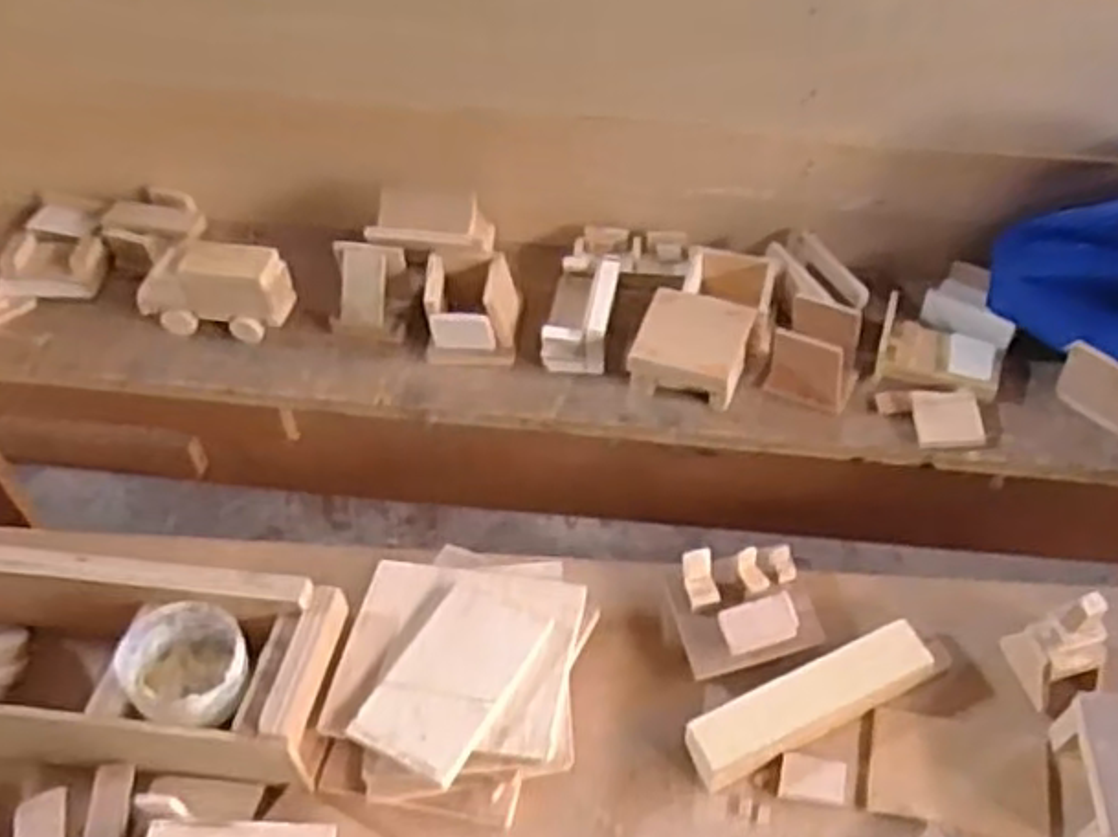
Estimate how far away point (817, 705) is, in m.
0.697
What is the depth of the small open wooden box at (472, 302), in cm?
89.3
